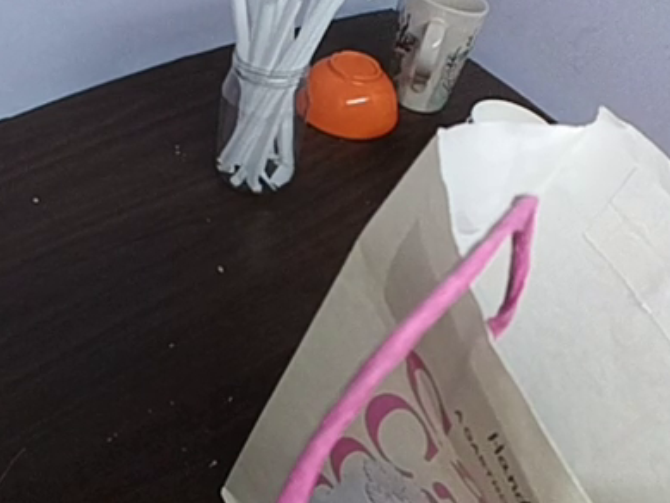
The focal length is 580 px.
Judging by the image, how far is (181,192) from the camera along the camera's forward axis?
49.6cm

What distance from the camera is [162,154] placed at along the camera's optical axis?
1.722ft

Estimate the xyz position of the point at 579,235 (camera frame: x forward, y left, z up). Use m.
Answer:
(0.225, -0.101, 0.008)

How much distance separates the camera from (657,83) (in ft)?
2.146

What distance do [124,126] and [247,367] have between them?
293 millimetres

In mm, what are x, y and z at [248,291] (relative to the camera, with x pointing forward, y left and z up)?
(440, 66, -31)

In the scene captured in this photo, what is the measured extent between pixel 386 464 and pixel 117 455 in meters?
0.251

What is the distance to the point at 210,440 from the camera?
353 millimetres

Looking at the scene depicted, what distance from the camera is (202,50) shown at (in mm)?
666

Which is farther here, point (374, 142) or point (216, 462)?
point (374, 142)

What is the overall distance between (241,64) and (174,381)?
0.784ft

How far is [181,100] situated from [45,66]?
15.2 centimetres

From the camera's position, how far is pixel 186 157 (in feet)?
1.730

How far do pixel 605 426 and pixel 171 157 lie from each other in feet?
1.420

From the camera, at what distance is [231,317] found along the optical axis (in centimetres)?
42.1

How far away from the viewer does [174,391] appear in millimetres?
372

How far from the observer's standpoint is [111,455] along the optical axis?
0.330 meters

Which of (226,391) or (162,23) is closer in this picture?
(226,391)

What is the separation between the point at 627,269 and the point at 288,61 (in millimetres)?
295

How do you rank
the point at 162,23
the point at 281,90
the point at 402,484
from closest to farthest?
the point at 402,484 → the point at 281,90 → the point at 162,23

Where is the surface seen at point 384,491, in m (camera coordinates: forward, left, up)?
(0.147, -0.014, -0.064)

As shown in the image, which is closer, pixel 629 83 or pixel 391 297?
pixel 391 297

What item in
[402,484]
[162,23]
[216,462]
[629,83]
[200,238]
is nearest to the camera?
[402,484]
